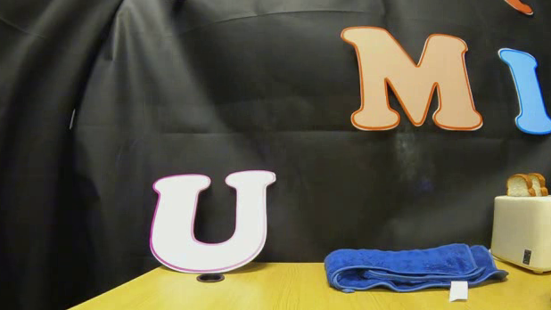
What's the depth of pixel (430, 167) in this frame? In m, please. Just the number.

0.646

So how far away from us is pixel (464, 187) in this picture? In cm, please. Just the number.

63.5

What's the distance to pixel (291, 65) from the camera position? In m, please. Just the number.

0.721

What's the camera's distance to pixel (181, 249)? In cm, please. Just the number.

57.6

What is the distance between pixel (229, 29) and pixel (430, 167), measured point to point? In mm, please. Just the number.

698

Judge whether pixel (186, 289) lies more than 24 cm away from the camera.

Yes

